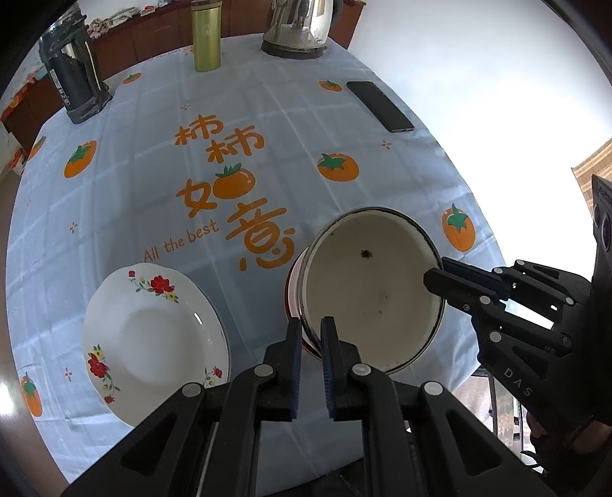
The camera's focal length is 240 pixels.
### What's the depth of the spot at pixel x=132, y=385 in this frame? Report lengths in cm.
Its depth is about 17.7 cm.

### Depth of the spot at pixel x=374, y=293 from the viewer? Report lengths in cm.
Close to 17.8 cm.

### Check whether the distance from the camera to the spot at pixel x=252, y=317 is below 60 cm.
yes

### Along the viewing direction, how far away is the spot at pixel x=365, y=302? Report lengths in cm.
That's 17.7 cm.

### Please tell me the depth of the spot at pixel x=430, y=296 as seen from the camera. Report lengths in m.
Around 0.152 m.

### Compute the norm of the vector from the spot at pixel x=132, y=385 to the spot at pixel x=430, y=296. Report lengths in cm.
The distance is about 30.2 cm.

